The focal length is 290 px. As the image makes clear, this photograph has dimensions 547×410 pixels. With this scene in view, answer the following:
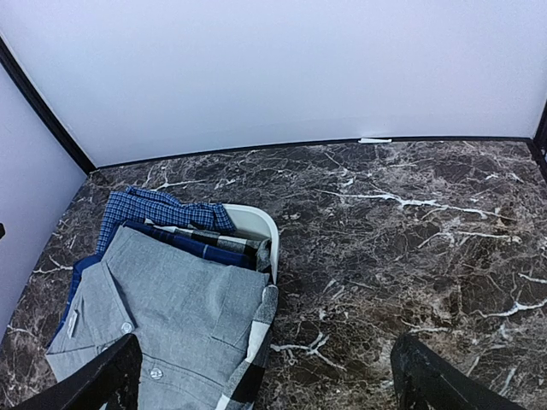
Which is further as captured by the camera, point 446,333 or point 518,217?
point 518,217

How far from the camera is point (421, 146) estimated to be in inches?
18.56

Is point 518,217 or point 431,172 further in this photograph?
point 431,172

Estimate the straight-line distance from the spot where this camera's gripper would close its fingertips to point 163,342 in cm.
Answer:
20.4

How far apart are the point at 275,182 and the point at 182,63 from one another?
0.289 meters

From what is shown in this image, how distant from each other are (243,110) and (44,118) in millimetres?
591

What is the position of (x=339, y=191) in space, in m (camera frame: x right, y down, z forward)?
(0.119, -0.022, 0.462)

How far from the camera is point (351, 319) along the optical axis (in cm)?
33.0

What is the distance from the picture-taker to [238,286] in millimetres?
271

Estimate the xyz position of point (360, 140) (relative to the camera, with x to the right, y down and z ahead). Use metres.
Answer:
(0.188, -0.129, 0.552)

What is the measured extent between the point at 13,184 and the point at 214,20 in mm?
654

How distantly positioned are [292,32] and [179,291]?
41.3cm

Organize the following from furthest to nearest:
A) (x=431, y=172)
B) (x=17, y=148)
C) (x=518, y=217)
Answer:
(x=17, y=148) > (x=431, y=172) > (x=518, y=217)

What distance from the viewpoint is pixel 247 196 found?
1.685 ft

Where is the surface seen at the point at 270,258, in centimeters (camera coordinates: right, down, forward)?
(0.5, 5.9, 32.5)

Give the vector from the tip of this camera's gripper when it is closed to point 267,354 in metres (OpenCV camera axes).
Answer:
(0.001, 0.086, 0.154)

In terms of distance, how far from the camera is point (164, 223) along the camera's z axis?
1.282 feet

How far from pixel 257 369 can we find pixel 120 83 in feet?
1.993

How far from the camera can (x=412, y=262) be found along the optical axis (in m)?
0.350

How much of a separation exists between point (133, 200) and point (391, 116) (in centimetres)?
46.8

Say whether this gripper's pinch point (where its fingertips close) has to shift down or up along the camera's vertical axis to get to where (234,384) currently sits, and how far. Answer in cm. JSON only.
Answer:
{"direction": "down", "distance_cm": 10.3}

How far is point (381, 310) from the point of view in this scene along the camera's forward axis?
12.76 inches

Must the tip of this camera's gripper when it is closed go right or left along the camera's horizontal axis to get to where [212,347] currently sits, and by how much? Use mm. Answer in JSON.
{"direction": "left", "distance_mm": 49}

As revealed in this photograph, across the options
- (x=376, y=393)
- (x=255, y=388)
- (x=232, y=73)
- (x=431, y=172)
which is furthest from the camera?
(x=232, y=73)

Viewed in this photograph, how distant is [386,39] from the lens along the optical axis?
387mm

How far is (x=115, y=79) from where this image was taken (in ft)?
1.785

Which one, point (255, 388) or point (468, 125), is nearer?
point (255, 388)
